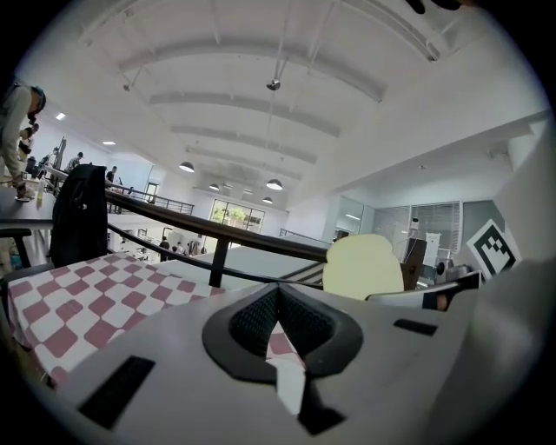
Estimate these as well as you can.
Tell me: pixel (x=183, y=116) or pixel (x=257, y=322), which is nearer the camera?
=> Pretty sure it's pixel (x=257, y=322).
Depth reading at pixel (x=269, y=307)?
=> Maybe 0.3 feet.
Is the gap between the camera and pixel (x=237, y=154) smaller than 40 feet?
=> Yep
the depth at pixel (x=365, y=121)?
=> Estimated at 6.3 feet.
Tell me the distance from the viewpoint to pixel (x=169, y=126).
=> Depth: 10.6 feet.
